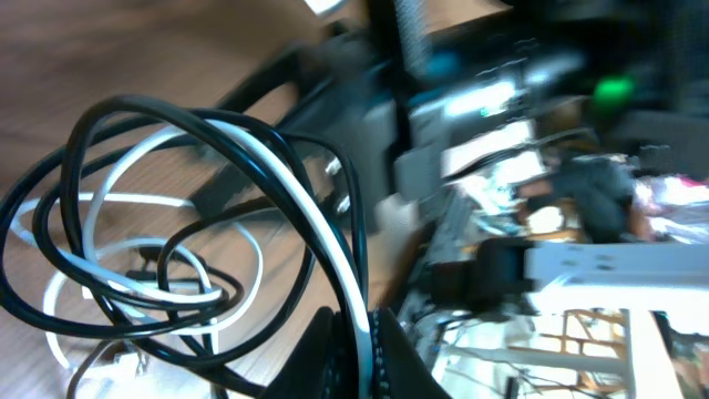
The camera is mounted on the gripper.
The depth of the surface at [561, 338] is 2925 millimetres.
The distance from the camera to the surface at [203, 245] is 311 millimetres.
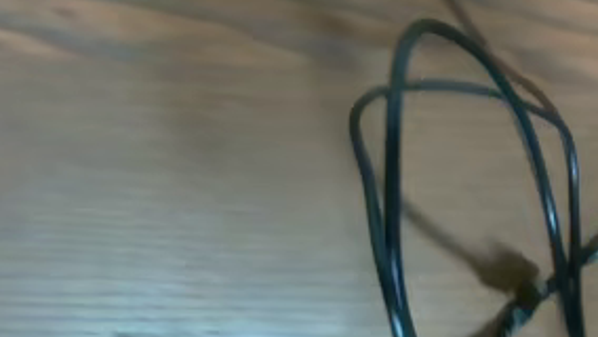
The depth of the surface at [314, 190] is 257 millimetres.
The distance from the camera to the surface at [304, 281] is 257 millimetres.
